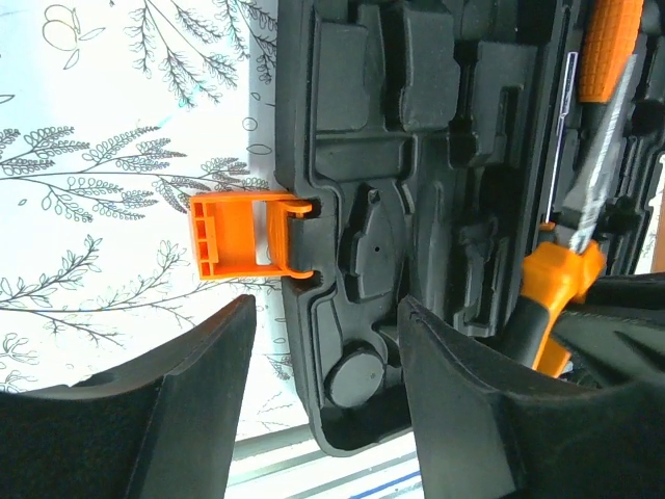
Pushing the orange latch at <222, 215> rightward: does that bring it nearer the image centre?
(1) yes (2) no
(1)
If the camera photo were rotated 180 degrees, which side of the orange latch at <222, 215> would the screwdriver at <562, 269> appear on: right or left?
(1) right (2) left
(2)
